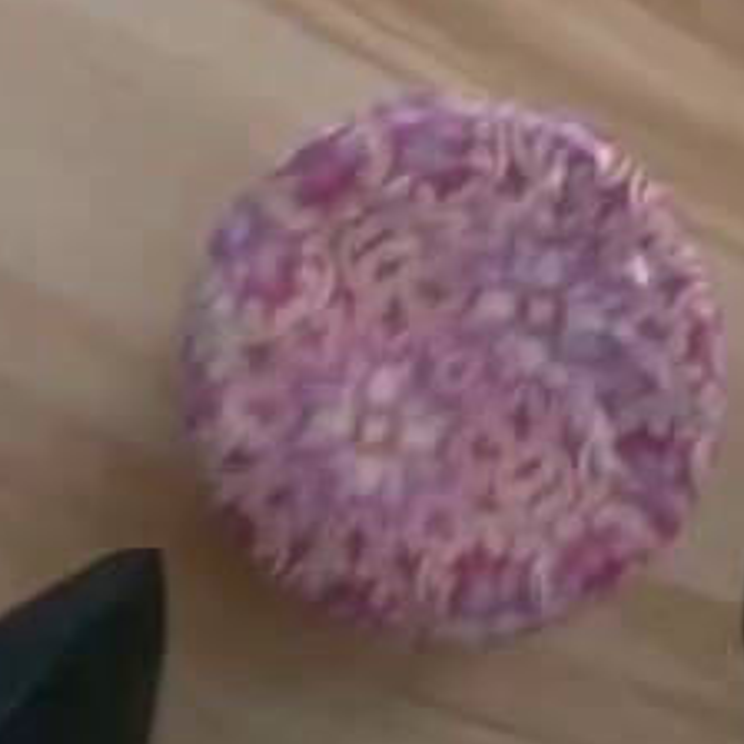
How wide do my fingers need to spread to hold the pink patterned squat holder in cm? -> about 5.8 cm
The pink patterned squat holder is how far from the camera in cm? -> about 11.6 cm
